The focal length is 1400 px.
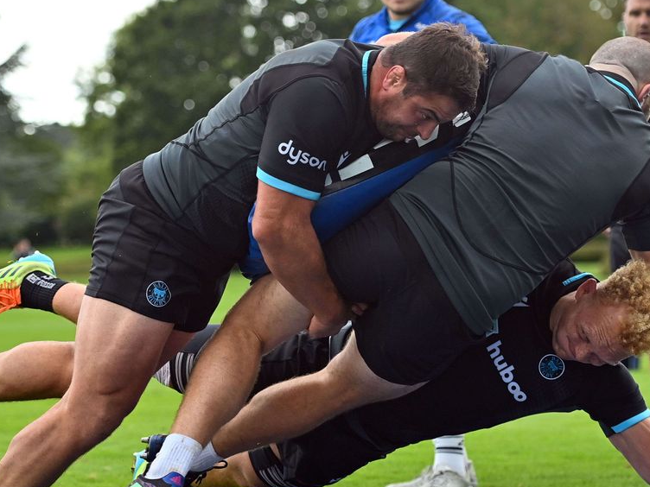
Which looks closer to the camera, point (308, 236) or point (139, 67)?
point (308, 236)

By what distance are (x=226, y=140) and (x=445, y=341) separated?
1.00 m

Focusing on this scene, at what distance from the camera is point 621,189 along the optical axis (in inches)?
184

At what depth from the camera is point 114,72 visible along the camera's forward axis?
55613mm

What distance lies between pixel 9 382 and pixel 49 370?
0.60 ft

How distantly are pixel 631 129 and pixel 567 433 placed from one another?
5334 mm

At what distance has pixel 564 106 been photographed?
4700 mm

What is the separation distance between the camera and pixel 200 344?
5636 millimetres

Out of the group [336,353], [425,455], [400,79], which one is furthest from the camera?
[425,455]

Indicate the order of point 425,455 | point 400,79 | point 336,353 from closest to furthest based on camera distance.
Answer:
point 400,79 < point 336,353 < point 425,455

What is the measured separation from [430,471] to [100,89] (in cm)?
7298

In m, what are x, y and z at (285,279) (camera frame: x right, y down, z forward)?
(-0.13, 0.12, 4.65)

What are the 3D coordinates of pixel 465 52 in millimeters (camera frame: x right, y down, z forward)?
(450, -613, 4482)

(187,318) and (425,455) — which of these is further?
(425,455)

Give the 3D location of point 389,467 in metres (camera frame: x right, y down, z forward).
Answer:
(0.38, 1.32, 8.22)

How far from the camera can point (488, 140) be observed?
15.3ft

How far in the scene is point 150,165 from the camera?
4.97 m

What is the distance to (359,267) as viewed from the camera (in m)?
4.74

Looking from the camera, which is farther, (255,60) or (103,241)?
(255,60)

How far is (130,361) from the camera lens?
190 inches

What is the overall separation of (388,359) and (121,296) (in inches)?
36.7

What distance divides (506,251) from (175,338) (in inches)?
51.0

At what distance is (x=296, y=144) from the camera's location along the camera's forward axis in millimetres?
4390
